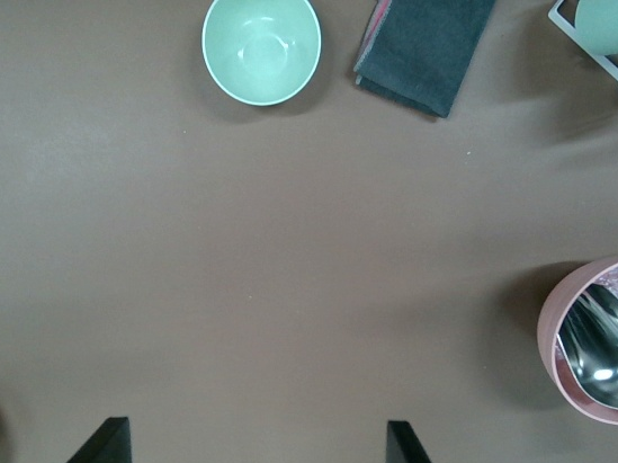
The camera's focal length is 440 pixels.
Which way should the end effector shift to line up with the green bowl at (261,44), left or right? Tell me briefly.
I'd say left.
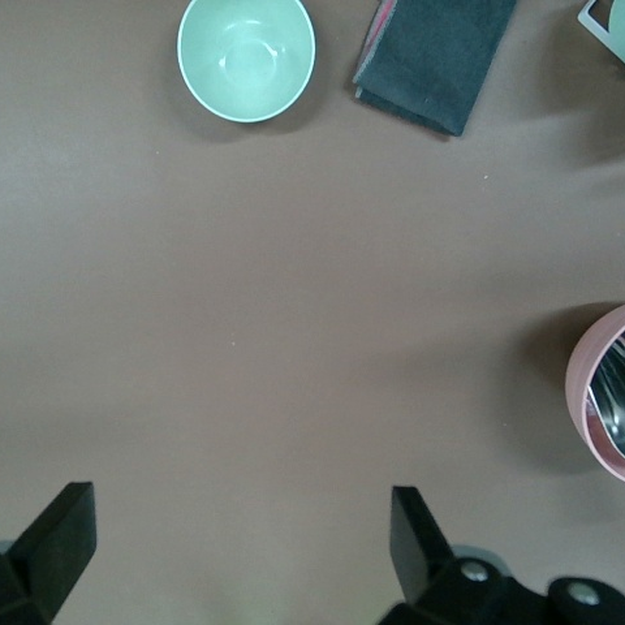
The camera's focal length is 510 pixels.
Which way should the end effector shift to line up with the green bowl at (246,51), left or right? Tell me briefly.
I'd say left.
